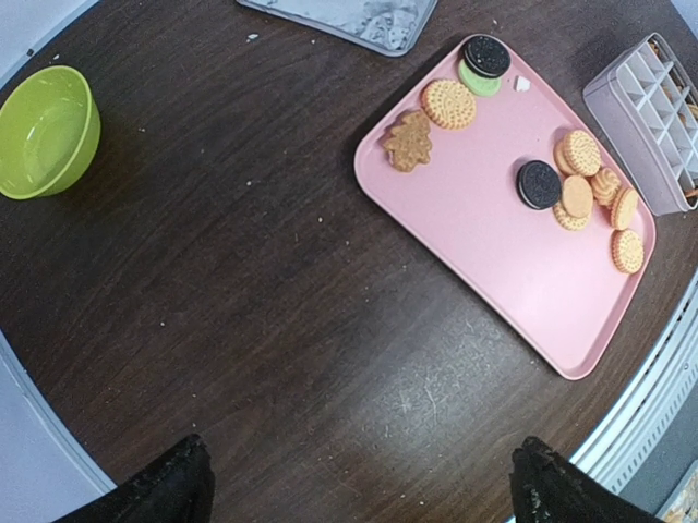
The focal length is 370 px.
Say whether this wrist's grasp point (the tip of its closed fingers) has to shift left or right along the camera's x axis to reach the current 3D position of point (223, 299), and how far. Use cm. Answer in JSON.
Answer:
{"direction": "left", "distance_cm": 10.5}

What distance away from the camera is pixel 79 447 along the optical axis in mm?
241

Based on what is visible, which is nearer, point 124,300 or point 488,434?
point 124,300

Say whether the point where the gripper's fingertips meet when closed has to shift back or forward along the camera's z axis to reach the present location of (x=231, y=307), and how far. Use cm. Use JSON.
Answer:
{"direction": "forward", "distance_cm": 17.6}

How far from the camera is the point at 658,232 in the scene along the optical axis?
0.344 meters

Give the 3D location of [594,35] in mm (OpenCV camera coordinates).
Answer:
(308, -309, 340)

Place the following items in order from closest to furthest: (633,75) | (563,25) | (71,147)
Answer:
(71,147) < (633,75) < (563,25)

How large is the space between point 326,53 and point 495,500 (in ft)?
1.490

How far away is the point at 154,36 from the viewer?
0.260 m

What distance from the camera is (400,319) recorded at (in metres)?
0.290

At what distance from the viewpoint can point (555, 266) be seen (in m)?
0.312

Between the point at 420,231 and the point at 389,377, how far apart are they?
12.0 centimetres

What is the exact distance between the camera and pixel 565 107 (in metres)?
0.308

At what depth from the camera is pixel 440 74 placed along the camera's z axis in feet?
0.971

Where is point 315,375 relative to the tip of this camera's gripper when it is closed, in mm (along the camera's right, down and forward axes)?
(-34, 27, 185)

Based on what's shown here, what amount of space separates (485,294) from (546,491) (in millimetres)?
237

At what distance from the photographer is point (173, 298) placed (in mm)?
262

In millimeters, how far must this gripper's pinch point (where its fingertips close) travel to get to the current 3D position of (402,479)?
237

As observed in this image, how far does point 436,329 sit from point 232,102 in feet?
0.833

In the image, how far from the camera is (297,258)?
0.278 m

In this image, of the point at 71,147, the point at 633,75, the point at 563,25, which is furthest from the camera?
the point at 563,25

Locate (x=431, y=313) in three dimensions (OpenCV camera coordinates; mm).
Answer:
(59, 33, 294)

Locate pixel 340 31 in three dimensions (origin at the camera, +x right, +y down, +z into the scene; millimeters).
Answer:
(-16, -219, 283)

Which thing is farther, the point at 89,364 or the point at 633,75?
the point at 633,75

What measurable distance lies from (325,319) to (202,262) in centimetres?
10.6

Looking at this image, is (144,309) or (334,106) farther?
(334,106)

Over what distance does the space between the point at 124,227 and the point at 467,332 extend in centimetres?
29.8
